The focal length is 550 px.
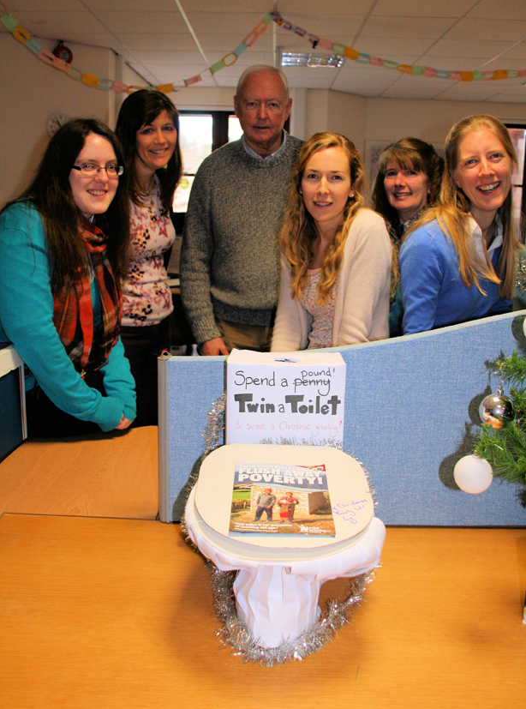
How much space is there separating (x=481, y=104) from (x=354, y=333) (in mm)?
7756

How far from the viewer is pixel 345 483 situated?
823mm

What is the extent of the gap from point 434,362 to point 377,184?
1.35 meters

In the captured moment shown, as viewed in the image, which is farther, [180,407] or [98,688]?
[180,407]

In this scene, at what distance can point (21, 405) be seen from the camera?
138 centimetres

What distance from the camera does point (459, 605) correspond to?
0.91 metres

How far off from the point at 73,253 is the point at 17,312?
210mm

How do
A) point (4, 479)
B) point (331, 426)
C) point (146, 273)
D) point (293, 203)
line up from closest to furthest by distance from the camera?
1. point (331, 426)
2. point (4, 479)
3. point (293, 203)
4. point (146, 273)

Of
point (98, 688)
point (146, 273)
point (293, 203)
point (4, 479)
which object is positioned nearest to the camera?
point (98, 688)

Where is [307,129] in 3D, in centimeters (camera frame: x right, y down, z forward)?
(58, -295, 727)

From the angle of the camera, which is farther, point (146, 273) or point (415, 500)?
point (146, 273)

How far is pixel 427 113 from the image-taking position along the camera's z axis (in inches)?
303

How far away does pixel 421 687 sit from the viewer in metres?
0.76

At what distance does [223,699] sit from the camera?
74cm

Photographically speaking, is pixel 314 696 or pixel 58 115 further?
pixel 58 115

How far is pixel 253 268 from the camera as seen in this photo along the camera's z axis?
1953 millimetres

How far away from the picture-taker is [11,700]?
719 millimetres

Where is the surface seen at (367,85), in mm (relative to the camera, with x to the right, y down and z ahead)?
(1301, -3335, 6861)

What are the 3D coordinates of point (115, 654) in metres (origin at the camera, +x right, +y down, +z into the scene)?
(-0.21, 0.43, 0.80)

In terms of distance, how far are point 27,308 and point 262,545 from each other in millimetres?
930

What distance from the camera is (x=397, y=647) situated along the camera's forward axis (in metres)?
0.83

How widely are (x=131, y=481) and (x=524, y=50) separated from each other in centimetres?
577

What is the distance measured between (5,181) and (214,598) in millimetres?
5534
